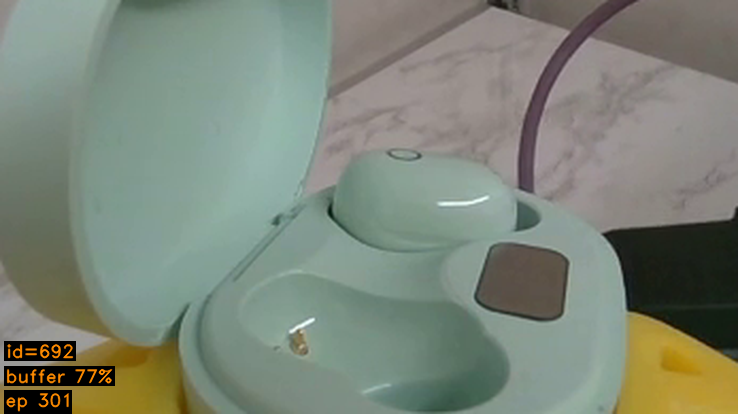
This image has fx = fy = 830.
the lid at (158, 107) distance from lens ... 3.3 inches
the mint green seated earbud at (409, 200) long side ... 0.8 inches
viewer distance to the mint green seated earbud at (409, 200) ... 3.6 inches
